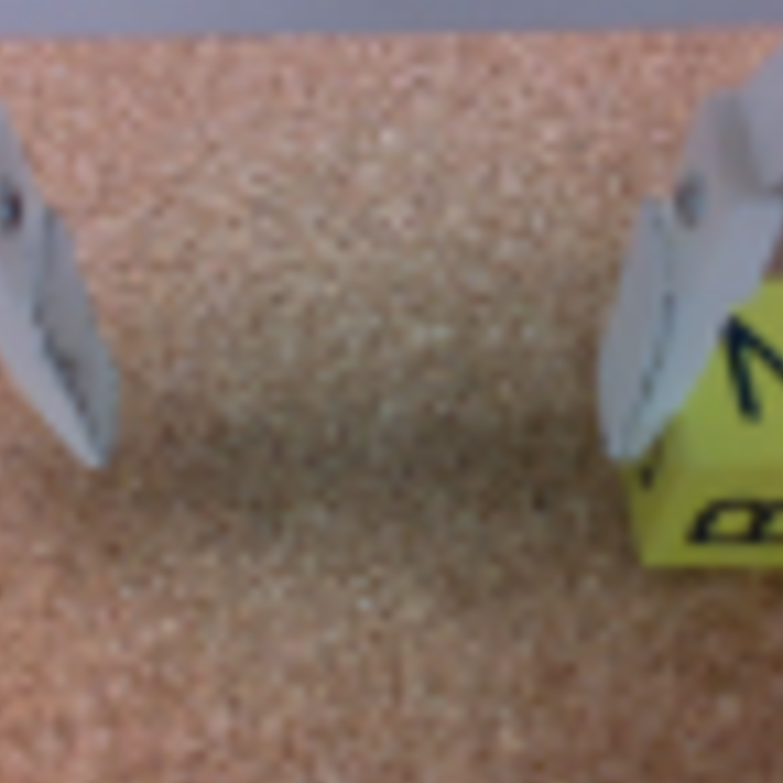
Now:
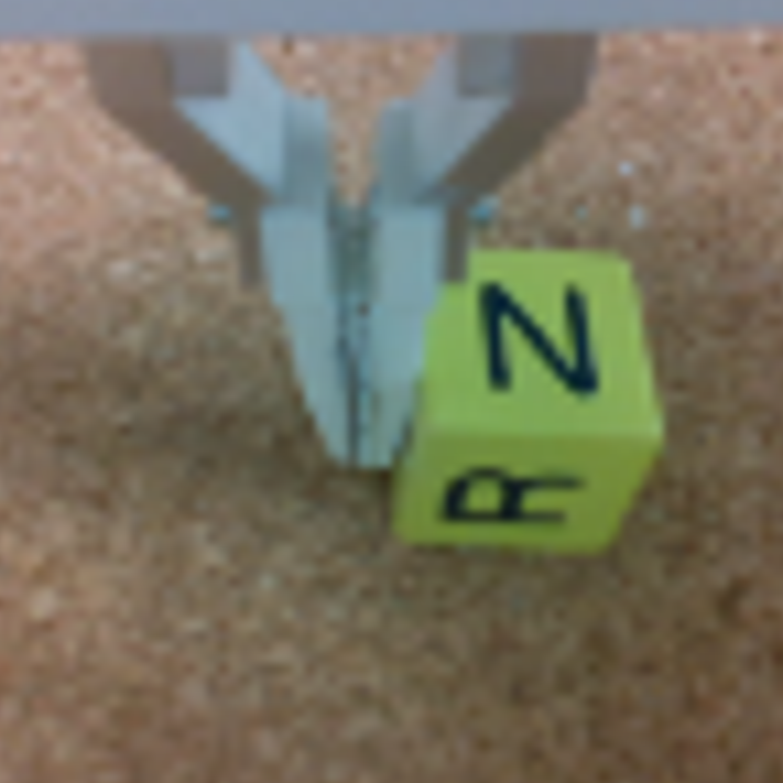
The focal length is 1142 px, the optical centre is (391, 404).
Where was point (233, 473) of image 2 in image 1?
out of view
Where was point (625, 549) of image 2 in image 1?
out of view
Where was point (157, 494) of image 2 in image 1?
out of view
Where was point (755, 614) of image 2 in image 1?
out of view
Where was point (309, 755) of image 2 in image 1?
out of view
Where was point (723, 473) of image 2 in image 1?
out of view
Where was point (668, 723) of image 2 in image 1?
out of view
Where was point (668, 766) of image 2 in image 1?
out of view
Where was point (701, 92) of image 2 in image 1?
out of view
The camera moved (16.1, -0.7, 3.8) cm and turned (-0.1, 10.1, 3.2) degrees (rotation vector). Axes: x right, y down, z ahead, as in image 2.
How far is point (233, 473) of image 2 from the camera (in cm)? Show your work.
Same point in image 1: out of view, so can't triangulate
Depth ~ 19.0 cm
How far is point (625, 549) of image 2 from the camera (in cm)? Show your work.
Same point in image 1: out of view, so can't triangulate
Depth ~ 18.8 cm
